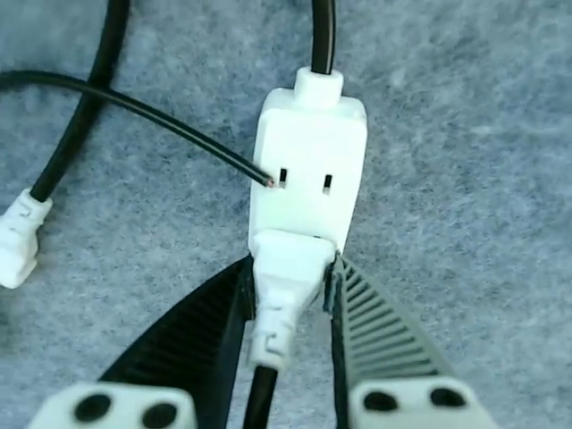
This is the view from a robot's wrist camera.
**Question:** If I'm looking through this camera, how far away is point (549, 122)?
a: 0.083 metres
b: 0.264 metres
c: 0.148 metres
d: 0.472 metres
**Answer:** c: 0.148 metres

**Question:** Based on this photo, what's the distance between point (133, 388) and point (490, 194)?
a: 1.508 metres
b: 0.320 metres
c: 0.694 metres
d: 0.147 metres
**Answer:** d: 0.147 metres

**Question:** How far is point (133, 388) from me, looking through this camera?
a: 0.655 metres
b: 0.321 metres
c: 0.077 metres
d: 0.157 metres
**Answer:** c: 0.077 metres

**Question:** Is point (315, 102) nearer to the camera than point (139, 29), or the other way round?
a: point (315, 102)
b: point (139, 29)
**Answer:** a: point (315, 102)

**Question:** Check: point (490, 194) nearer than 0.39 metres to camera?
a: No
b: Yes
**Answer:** b: Yes

